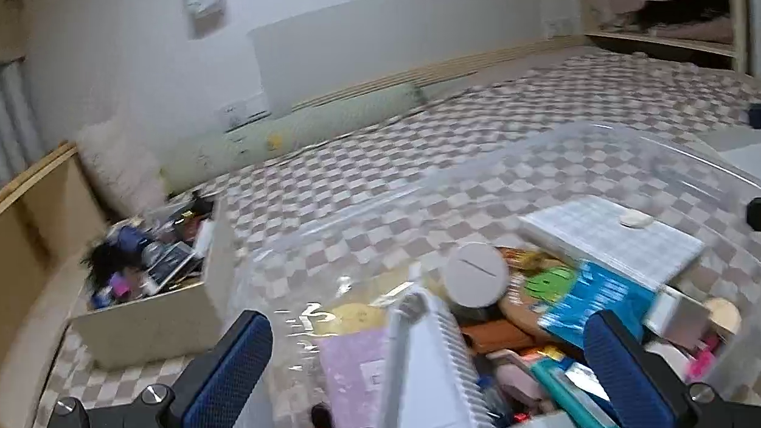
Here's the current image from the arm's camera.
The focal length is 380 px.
Need to know the nearer one: the checked notebook at (x=611, y=237) or the white ribbed wedge at (x=428, y=416).
A) the white ribbed wedge B) the checked notebook
A) the white ribbed wedge
Need to know the nearer one: the white round cap at (x=477, y=273) or the blue packet at (x=599, y=301).
A) the white round cap B) the blue packet
B) the blue packet
Need to know the nearer one: the cream box at (x=154, y=319) or the bolster pillow at (x=306, y=129).
A) the bolster pillow B) the cream box
B) the cream box
To grasp the white round cap at (x=477, y=273), what opening width is needed?
A) 0.082 m B) 0.049 m C) 0.029 m D) 0.138 m
B) 0.049 m
